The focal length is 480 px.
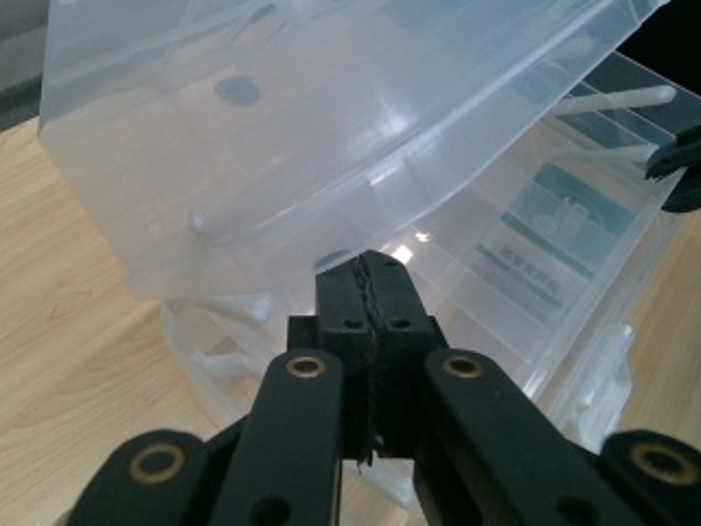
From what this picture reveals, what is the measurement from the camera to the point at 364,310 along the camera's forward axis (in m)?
0.091

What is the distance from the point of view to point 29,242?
33.9 centimetres

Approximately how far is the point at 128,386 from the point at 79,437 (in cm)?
4.0

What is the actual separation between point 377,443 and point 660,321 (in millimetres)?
419

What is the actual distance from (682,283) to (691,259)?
0.034 metres

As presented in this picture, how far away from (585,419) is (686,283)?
0.239 metres

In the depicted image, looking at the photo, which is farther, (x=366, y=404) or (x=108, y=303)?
(x=108, y=303)

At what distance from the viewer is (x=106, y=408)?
29.0 centimetres

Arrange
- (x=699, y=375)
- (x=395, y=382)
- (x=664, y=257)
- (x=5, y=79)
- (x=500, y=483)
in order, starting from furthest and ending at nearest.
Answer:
1. (x=5, y=79)
2. (x=664, y=257)
3. (x=699, y=375)
4. (x=395, y=382)
5. (x=500, y=483)

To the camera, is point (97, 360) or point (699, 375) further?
point (699, 375)

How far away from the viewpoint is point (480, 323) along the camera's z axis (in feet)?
1.191

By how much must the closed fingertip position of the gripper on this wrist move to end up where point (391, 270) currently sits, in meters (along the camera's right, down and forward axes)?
(0.010, -0.006, -0.004)

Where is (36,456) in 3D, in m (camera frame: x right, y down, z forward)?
(-0.188, 0.117, 0.267)

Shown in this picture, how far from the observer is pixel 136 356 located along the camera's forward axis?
1.023 feet

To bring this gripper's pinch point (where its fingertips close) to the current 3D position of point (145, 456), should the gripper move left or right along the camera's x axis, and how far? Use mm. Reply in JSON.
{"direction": "left", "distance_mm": 24}

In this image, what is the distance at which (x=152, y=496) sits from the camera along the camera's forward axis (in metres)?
0.050

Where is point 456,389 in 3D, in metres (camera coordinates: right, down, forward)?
(0.015, 0.018, 0.069)

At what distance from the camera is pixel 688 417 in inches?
14.64

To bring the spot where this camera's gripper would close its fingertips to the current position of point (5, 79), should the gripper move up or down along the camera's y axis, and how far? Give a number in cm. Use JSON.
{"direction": "up", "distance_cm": 49.2}

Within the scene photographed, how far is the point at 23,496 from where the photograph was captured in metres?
0.255

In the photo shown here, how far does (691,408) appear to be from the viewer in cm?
37.7

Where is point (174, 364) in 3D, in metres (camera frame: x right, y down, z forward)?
(-0.120, 0.069, 0.314)

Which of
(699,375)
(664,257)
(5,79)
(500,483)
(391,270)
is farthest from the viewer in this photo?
(5,79)

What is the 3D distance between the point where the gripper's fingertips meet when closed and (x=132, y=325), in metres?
0.261

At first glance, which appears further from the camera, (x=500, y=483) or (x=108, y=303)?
(x=108, y=303)
